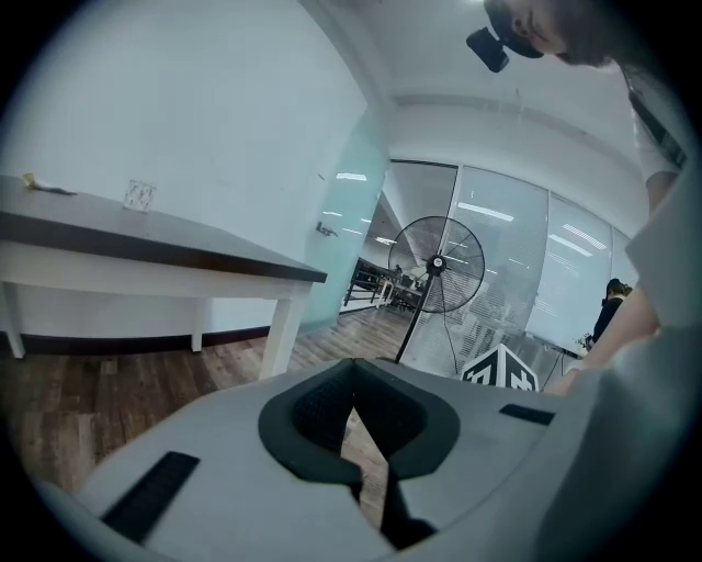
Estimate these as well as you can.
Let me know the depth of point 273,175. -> 0.980 metres
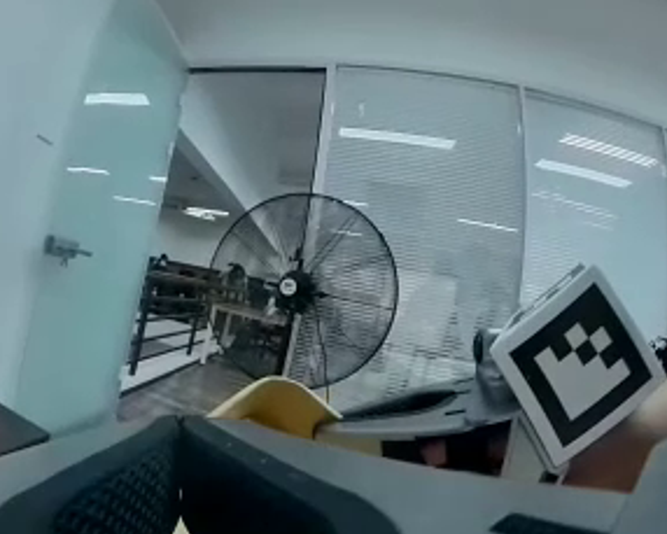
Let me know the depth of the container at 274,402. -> 0.242 metres
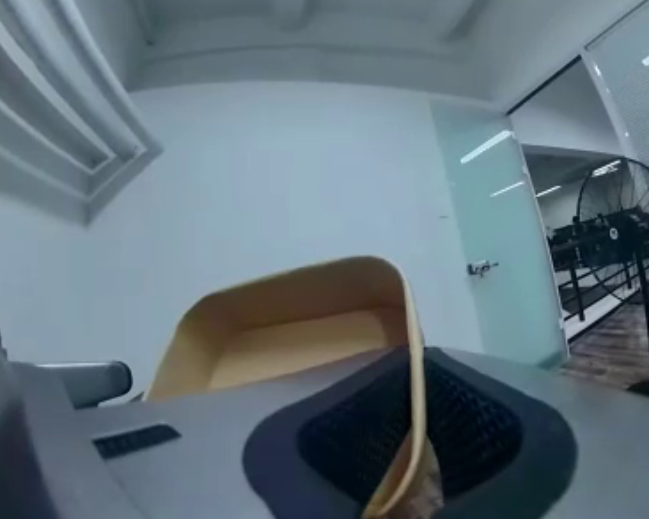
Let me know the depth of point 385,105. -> 1.988 metres
